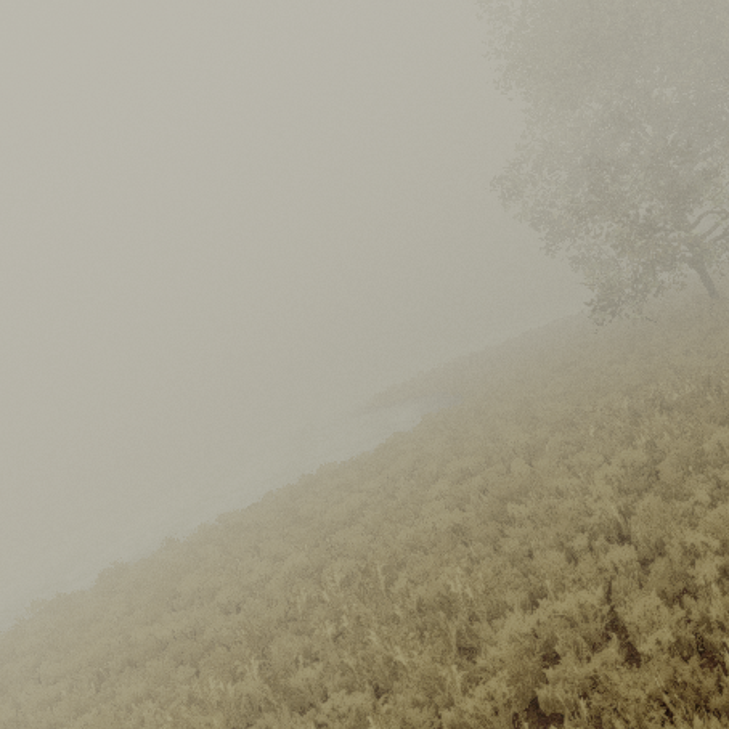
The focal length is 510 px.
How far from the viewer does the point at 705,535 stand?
7.04 metres

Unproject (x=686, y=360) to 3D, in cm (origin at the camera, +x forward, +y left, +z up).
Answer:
(1521, -1003, 12)

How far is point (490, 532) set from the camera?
9707 mm

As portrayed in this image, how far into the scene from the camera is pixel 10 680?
12346mm

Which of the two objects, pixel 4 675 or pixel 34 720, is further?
pixel 4 675

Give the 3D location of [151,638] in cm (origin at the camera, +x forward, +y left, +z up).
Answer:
(1131, 430, -559)

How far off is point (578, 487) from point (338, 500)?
8.74 meters

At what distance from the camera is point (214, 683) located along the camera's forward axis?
8.35 meters

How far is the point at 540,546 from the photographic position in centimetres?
879

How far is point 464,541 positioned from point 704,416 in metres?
5.78

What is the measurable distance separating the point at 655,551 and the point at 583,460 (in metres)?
3.54

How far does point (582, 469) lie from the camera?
1124 centimetres

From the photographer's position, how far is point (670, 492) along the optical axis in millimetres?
8755

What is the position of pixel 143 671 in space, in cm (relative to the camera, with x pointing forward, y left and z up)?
(1072, 421, -593)

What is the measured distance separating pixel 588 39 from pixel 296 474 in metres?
21.9

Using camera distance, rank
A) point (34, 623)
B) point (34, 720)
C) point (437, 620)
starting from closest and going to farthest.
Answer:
point (437, 620), point (34, 720), point (34, 623)

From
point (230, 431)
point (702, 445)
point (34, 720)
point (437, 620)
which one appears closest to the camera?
point (437, 620)

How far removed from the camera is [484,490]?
1311cm

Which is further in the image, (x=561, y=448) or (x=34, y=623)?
(x=34, y=623)

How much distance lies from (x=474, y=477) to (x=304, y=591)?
4891 mm

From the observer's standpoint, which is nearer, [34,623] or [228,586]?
[228,586]
